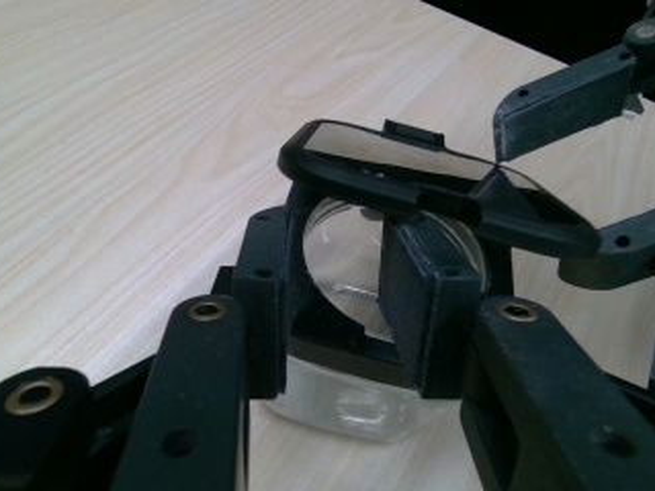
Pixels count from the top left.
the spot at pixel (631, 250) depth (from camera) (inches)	4.4
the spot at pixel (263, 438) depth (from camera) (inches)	6.9
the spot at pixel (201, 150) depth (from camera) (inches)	10.4
